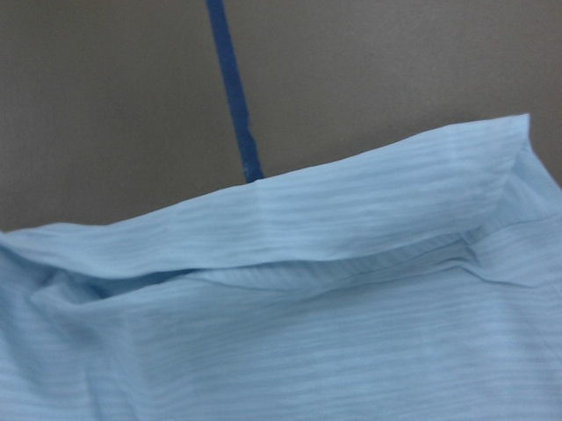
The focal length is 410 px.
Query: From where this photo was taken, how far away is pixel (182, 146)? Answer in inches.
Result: 8.8 in
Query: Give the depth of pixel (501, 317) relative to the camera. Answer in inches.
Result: 7.1 in
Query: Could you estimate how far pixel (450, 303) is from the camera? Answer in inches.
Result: 7.2 in
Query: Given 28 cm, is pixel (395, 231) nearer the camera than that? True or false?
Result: True
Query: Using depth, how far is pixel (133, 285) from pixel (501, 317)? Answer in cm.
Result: 16.8 cm
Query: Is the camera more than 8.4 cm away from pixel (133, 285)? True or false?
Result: True
